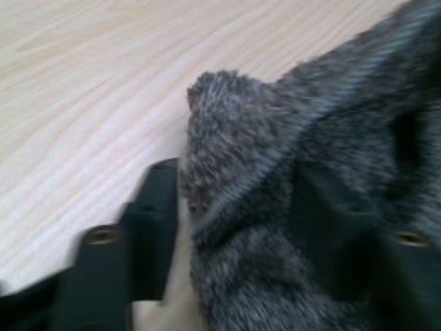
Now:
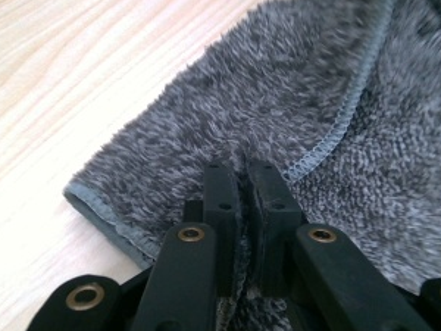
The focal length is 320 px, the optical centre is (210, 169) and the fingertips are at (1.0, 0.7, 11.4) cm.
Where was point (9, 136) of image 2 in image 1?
[3, 224]
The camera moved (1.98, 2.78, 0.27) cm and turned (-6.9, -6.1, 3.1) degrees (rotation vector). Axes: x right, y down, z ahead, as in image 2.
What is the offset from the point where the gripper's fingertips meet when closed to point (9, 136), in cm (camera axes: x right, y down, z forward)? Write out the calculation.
Match in image 1: (3, 224)
Lens distortion: small
Corrected for the turn = (3, 224) rotated by (6.9, 6.1, -3.1) degrees = (53, 192)
Shift in y = 192 − 136 = 56 px
Pixels from centre = 192 − 169 = 23 px
Depth = (focal length × move down − pixels from centre × move ahead) ÷ shift = (320 × 2.78 − 23 × 0.27) ÷ 56 = (889.6 − 6.21) ÷ 56 = 883.39 ÷ 56 = 15.8 cm
Right of the camera = (x − centre x) × depth ÷ focal length = (9 − 210) × 15.8 ÷ 320 = -9.9 cm
Down from the camera = (y − centre y) × depth ÷ focal length = (136 − 169) × 15.8 ÷ 320 = -1.6 cm
Offset = (right, down, depth) − fingertips = (-9.9, -1.6, 15.8) − (1.0, 0.7, 11.4) = (-10.9, -2.3, 4.4) cm
Is that point where the fingertips would close? no
